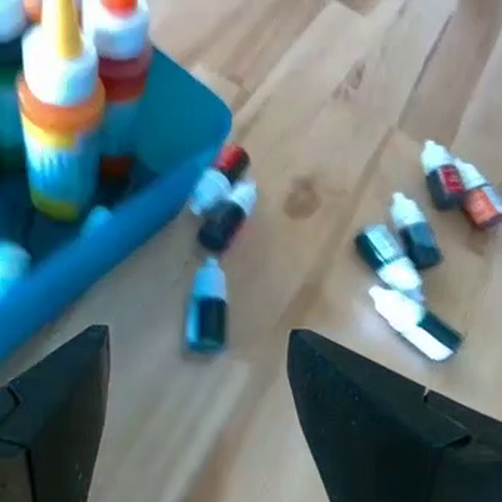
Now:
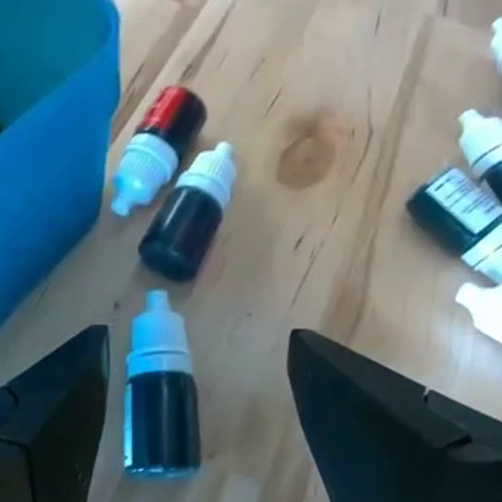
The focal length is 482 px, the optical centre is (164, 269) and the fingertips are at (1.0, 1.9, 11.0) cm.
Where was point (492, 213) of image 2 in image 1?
[397, 252]
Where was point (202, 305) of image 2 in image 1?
[230, 270]
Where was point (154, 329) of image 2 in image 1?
[209, 276]
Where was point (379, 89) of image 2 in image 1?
[352, 168]
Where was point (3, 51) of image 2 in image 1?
[156, 113]
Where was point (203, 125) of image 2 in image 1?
[247, 169]
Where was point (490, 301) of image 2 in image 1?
[386, 297]
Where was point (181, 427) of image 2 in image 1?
[220, 324]
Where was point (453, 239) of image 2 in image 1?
[374, 261]
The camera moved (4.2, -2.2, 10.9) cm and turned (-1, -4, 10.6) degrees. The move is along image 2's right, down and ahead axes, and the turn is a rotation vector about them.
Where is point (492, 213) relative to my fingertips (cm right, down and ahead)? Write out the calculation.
Same point in image 1: (397, 252)
Lens distortion: small
With the camera's turn undone = (397, 252) rotated by (1, 4, -10.6) degrees = (432, 195)
Parallax in x = 432 - 492 = -60 px
Pixels from centre = 432 - 164 = 268 px
Depth = (focal length * move right - pixels from centre * move ahead) / parallax = (482 * 4.2 - 268 * 10.9) / (-60) = (2024.4 - 2921.2) / (-60) = -896.8 / (-60) = 14.9 cm
Right of the camera = (x - centre x) * depth / focal length = (492 - 164) * 14.9 / 482 = 10.1 cm
Down from the camera = (y - centre y) * depth / focal length = (213 - 269) * 14.9 / 482 = -1.7 cm
From the fingertips = (right, down, depth) - fingertips = (10.1, -1.7, 14.9) - (1.0, 1.9, 11.0) = (9.1, -3.6, 3.9) cm
Between the fingers? no
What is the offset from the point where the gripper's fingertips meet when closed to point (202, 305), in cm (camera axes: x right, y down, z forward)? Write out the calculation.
Same point in image 1: (230, 270)
Lens distortion: small
With the camera's turn undone = (230, 270) rotated by (1, 4, -10.6) degrees = (263, 246)
Parallax in x = 263 - 202 = 61 px
Pixels from centre = 263 - 164 = 99 px
Depth = (focal length * move right - pixels from centre * move ahead) / parallax = (482 * 4.2 - 99 * 10.9) / 61 = (2024.4 - 1079.1) / 61 = 945.3 / 61 = 15.5 cm
Right of the camera = (x - centre x) * depth / focal length = (202 - 164) * 15.5 / 482 = 1.2 cm
Down from the camera = (y - centre y) * depth / focal length = (305 - 269) * 15.5 / 482 = 1.2 cm
From the fingertips = (right, down, depth) - fingertips = (1.2, 1.2, 15.5) - (1.0, 1.9, 11.0) = (0.2, -0.7, 4.5) cm
Between the fingers? no
